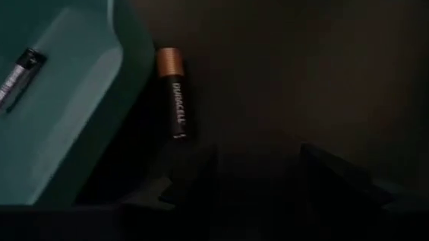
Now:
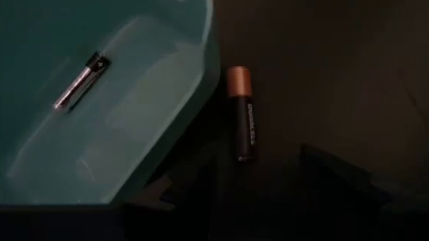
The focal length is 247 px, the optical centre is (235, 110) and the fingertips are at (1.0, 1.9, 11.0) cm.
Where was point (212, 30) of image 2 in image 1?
[117, 1]
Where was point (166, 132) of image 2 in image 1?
[92, 115]
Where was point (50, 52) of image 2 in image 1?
out of view
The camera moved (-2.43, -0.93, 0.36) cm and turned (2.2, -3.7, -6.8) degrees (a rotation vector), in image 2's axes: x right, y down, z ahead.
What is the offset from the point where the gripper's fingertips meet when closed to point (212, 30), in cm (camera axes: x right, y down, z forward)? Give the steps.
In image 1: (117, 1)
Lens distortion: small
Without the rotation = (117, 1) rotated by (-2.2, 3.7, 6.8) degrees = (150, 3)
Disparity in x = 150 − 212 = -62 px
Pixels from centre = 150 − 235 = -85 px
Depth = (focal length × move right − pixels from centre × move ahead) / disparity = (247 × (-2.43) − (-85) × 0.36) / (-62) = (-600.21 − (-30.6)) / (-62) = -569.61 / (-62) = 9.2 cm
Right of the camera = (x − centre x) × depth / focal length = (212 − 235) × 9.2 / 247 = -0.9 cm
Down from the camera = (y − centre y) × depth / focal length = (30 − 110) × 9.2 / 247 = -3.0 cm
From the fingertips = (right, down, depth) − fingertips = (-0.9, -3.0, 9.2) − (1.0, 1.9, 11.0) = (-1.9, -4.9, -1.8) cm
Between the fingers? no
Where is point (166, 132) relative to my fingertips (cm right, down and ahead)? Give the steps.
In image 1: (92, 115)
Lens distortion: small
Without the rotation = (92, 115) rotated by (-2.2, 3.7, 6.8) degrees = (112, 109)
Disparity in x = 112 − 166 = -54 px
Pixels from centre = 112 − 235 = -123 px
Depth = (focal length × move right − pixels from centre × move ahead) / disparity = (247 × (-2.43) − (-123) × 0.36) / (-54) = (-600.21 − (-44.28)) / (-54) = -555.93 / (-54) = 10.3 cm
Right of the camera = (x − centre x) × depth / focal length = (166 − 235) × 10.3 / 247 = -2.9 cm
Down from the camera = (y − centre y) × depth / focal length = (132 − 110) × 10.3 / 247 = 0.9 cm
From the fingertips = (right, down, depth) − fingertips = (-2.9, 0.9, 10.3) − (1.0, 1.9, 11.0) = (-3.9, -1.0, -0.7) cm
Between the fingers? maybe
